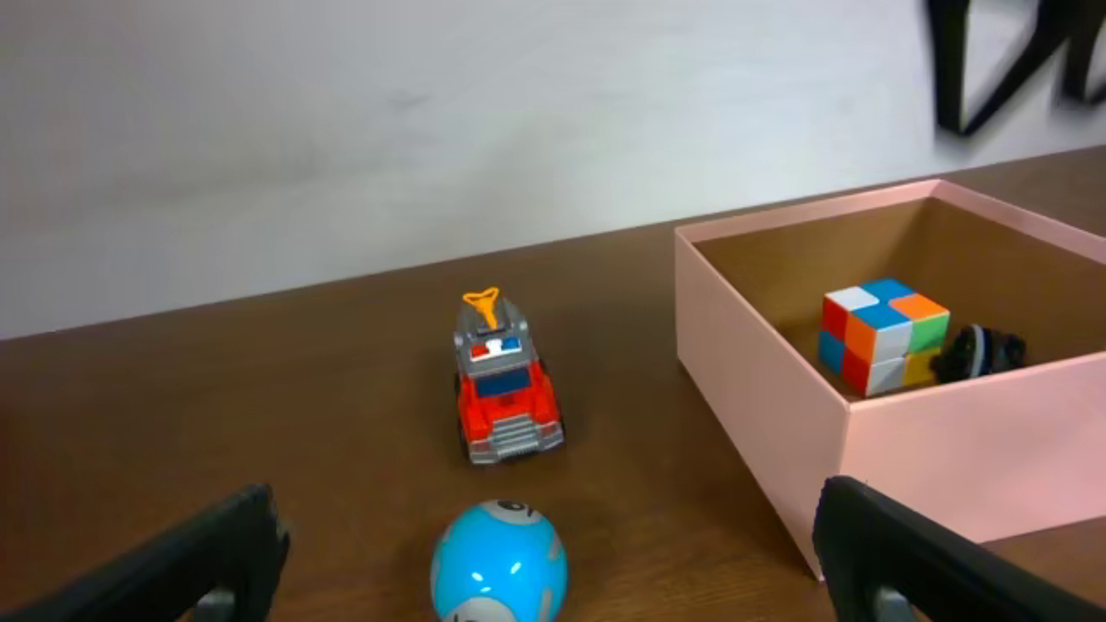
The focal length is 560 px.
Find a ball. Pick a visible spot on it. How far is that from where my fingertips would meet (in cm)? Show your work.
Where the fingertips would meet: at (548, 511), depth ≈ 9.5 cm
Ball: at (498, 562), depth ≈ 22.6 cm
Forward = object depth − fingertip depth = 22.6 − 9.5 = 13.1 cm
Right of the fingertips ≈ -2.1 cm
Down from the fingertips ≈ 6.7 cm
Straight-line distance = √(forward² + right² + down²) = √(13.1² + (-2.1)² + 6.7²) = 14.9 cm
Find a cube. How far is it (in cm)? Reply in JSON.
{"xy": [885, 337], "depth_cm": 32.9}
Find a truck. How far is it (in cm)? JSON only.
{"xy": [503, 389], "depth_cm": 33.5}
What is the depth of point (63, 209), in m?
0.555
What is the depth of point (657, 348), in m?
0.434
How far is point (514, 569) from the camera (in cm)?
22.6
